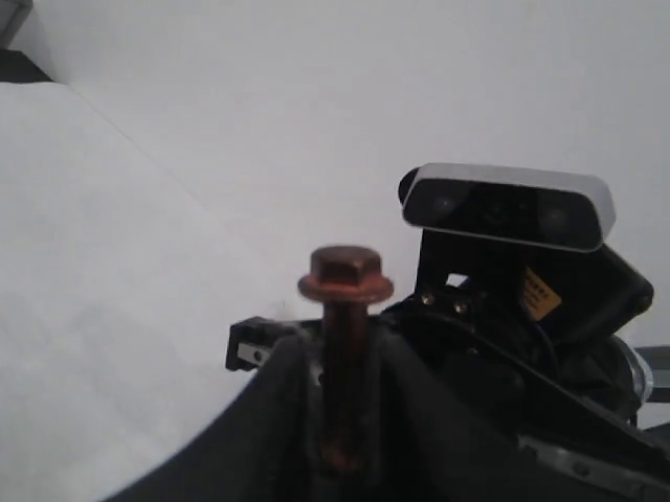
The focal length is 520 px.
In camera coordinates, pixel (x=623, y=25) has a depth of 45.3 cm.
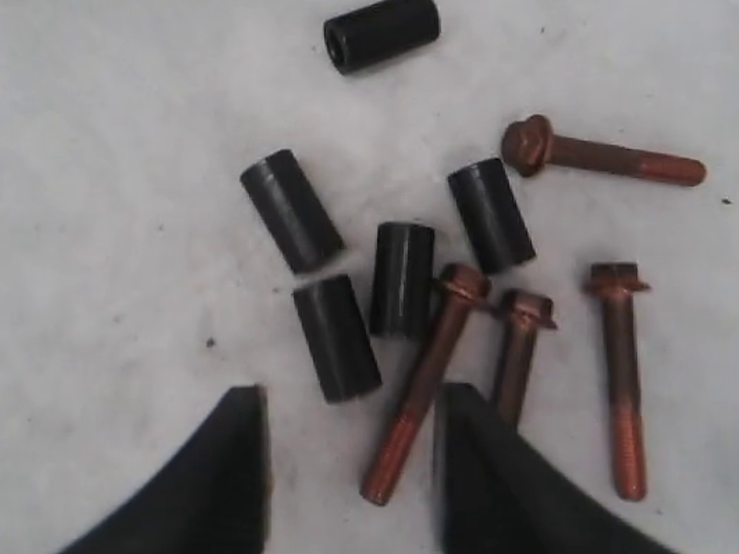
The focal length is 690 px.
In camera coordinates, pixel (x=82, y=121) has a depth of 17.6 cm.
